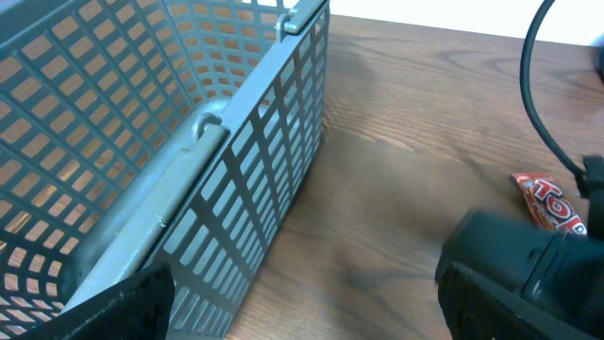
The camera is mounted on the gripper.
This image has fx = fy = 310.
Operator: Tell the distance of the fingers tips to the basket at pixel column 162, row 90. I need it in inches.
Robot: The basket at pixel column 162, row 90 is 17.1 in away.
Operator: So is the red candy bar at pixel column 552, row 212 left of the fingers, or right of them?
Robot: The red candy bar at pixel column 552, row 212? right.
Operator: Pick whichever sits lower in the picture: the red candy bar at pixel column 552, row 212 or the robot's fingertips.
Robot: In the picture, the robot's fingertips appear lower than the red candy bar at pixel column 552, row 212.
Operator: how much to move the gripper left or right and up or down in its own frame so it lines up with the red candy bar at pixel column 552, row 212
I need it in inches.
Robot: It's 12.4 in right and 5.7 in down in the gripper's frame.
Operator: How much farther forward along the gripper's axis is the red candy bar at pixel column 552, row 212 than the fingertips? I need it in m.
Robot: I'd say 0.253 m.
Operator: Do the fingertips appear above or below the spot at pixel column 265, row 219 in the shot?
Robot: In the shot, the fingertips are below the spot at pixel column 265, row 219.
